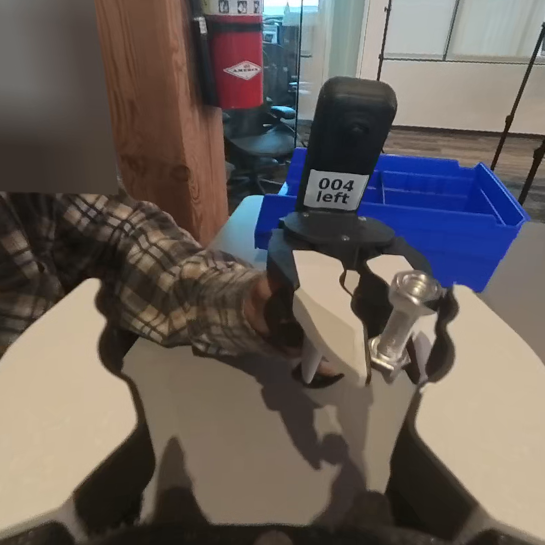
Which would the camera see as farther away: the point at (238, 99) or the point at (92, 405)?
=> the point at (238, 99)
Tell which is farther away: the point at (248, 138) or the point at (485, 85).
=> the point at (485, 85)
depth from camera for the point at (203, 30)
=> 63.0 centimetres
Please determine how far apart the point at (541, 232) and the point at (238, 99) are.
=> 56.1 centimetres
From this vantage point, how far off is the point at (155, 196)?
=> 78.0 centimetres
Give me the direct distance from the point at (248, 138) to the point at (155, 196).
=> 188.4 centimetres
